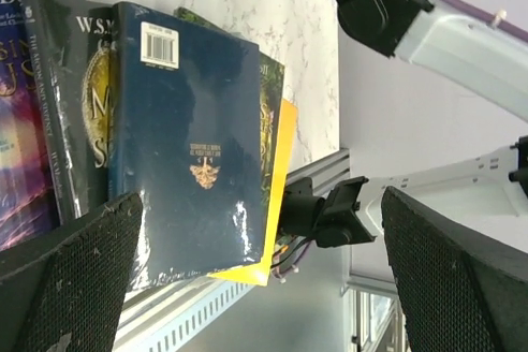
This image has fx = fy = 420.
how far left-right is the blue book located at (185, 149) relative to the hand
left: 6.3 centimeters

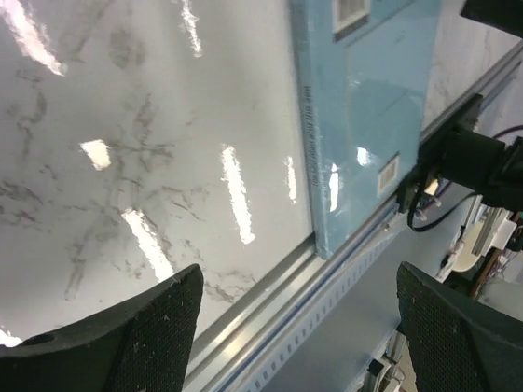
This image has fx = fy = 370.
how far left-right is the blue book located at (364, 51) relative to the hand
right: 3.8 centimeters

